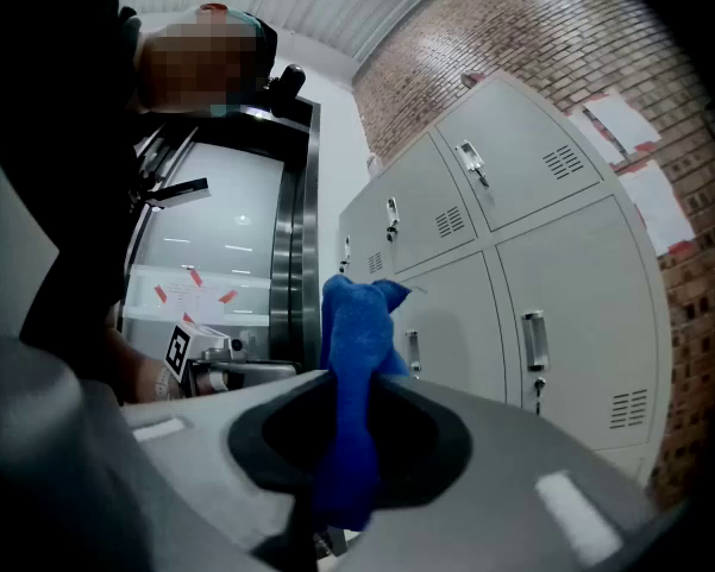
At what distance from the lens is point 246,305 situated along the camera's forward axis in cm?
75.4

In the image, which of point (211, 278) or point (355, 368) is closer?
point (355, 368)

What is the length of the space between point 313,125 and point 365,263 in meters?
1.285

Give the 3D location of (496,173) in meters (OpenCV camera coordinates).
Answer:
(0.315, -0.253, 0.306)

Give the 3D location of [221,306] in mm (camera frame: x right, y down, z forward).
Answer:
(-612, 93, 693)

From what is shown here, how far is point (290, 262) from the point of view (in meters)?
0.915

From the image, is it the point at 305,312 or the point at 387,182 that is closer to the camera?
the point at 387,182

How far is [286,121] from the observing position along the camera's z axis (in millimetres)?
1024

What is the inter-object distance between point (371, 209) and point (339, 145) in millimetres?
954

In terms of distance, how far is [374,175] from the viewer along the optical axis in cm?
68.5

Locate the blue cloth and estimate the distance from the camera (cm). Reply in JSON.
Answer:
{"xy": [356, 335], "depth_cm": 10.5}

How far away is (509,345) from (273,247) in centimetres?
102.2

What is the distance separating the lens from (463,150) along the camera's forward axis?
0.368 meters

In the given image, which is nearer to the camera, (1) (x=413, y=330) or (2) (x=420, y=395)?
(2) (x=420, y=395)

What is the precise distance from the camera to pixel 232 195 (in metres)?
0.857

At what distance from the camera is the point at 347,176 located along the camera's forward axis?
42.76 inches

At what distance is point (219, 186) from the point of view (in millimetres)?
829

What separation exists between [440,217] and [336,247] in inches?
21.60
